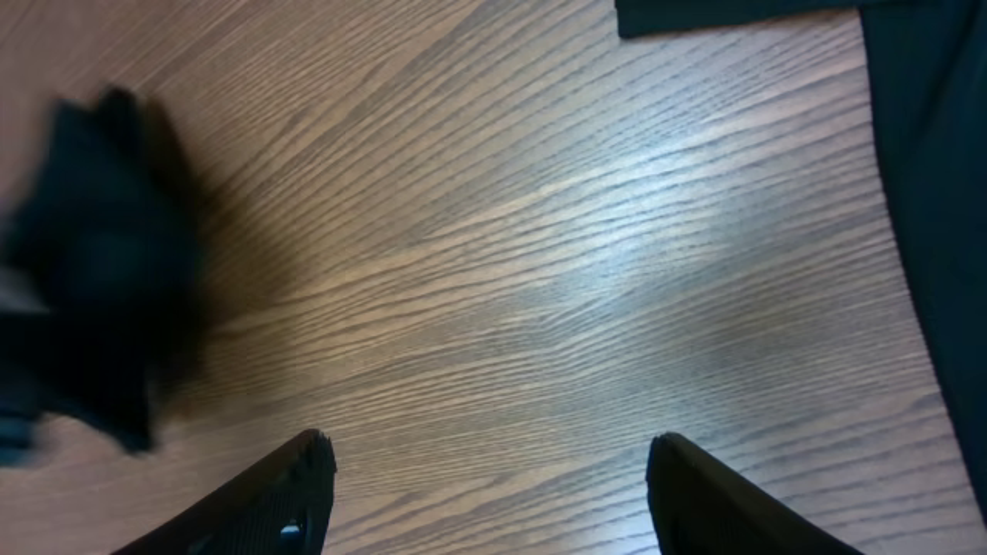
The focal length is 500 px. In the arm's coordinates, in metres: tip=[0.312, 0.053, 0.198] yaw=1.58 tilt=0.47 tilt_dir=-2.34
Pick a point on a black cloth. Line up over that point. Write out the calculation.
Black cloth: at (922, 33)
Going straight down, the gripper lands at: (613, 302)
Offset right in the picture ≈ 0.132 m
Offset up in the picture ≈ 0.131 m
Picture right, in the arm's axes = (cos(yaw), sin(yaw)) = (cos(1.58), sin(1.58)) = (-0.009, 1.000)
Picture up, in the arm's axes = (-sin(yaw), cos(yaw)) = (-1.000, -0.009)
Move = offset right × picture right + offset up × picture up = 0.132 × (-0.009, 1.000) + 0.131 × (-1.000, -0.009) = (-0.132, 0.131) m
Goal = tip + move = (0.312, 0.053) + (-0.132, 0.131) = (0.180, 0.184) m
Distance to move = √((-0.132)² + 0.131²) = 0.186 m
Already lined up (within 0.02 m)? 0.186 ≥ 0.02, so no
